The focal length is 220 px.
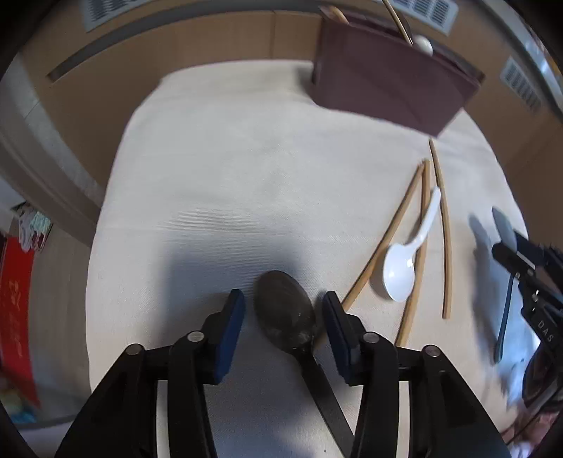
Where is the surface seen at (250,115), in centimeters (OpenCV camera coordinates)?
(-3.0, -11.7, 18.2)

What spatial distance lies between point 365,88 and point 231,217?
0.179 meters

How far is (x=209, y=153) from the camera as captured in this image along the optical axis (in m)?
0.161

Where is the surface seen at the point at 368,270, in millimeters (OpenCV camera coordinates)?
(56, 21, 131)

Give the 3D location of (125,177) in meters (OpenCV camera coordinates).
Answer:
(-0.140, -0.055, 0.151)

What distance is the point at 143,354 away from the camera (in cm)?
6.2

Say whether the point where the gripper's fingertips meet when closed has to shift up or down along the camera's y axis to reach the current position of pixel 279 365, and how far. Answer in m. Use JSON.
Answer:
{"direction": "down", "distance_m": 0.037}

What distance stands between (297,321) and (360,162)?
0.451ft

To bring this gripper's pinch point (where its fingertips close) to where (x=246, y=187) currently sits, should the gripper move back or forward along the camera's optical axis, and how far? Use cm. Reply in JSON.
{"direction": "forward", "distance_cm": 2.0}

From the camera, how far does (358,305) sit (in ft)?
0.406

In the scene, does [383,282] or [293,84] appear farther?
[293,84]

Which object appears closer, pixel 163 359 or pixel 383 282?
pixel 163 359

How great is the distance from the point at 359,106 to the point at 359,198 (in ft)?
0.383

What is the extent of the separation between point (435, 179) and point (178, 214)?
9.17 inches

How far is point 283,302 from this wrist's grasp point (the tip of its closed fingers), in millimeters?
19

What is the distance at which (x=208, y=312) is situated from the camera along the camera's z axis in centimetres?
11.6

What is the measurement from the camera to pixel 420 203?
15.8 centimetres

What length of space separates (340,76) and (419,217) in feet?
0.481

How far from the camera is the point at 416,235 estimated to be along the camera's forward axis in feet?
0.470

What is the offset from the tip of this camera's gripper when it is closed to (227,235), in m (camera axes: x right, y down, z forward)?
(-0.035, -0.036, 0.005)

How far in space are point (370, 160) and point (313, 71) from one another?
0.152 m

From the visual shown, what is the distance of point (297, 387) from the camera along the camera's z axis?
10.2 centimetres

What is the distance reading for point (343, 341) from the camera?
0.252 ft

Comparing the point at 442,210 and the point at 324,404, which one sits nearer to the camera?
the point at 324,404

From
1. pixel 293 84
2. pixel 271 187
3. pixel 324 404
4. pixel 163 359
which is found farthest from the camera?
pixel 293 84

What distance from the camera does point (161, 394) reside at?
0.093 m

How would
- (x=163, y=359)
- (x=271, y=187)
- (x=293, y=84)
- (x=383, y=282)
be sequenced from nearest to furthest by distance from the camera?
(x=163, y=359) < (x=383, y=282) < (x=271, y=187) < (x=293, y=84)
